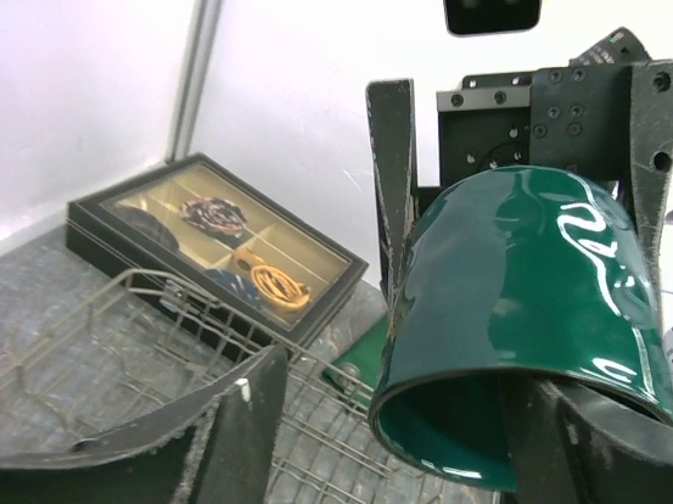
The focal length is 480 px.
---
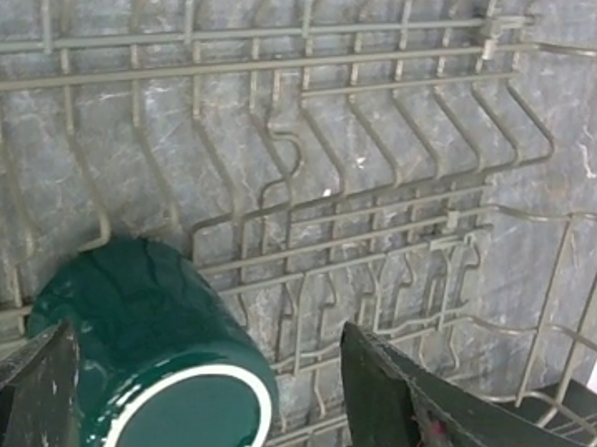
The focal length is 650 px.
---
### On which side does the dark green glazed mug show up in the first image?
Right.

